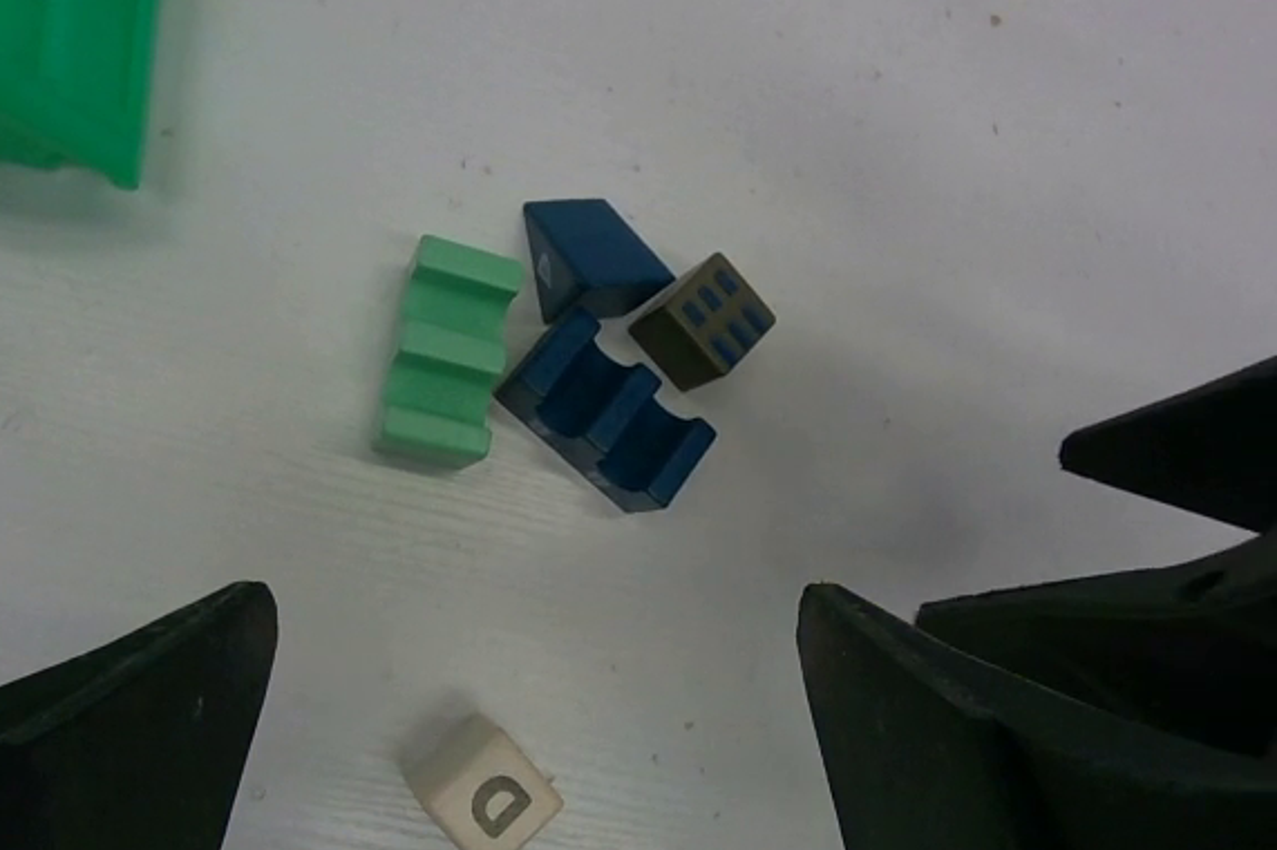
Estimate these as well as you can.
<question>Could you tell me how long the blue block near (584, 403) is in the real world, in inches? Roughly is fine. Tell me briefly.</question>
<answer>I make the blue block near (584, 403) about 2 inches.</answer>
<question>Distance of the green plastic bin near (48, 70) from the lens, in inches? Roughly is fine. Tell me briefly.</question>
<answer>8 inches from the camera.</answer>
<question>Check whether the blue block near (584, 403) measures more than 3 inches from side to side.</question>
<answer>No</answer>
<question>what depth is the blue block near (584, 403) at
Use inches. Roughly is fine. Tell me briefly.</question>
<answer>It's roughly 10 inches from the lens.</answer>
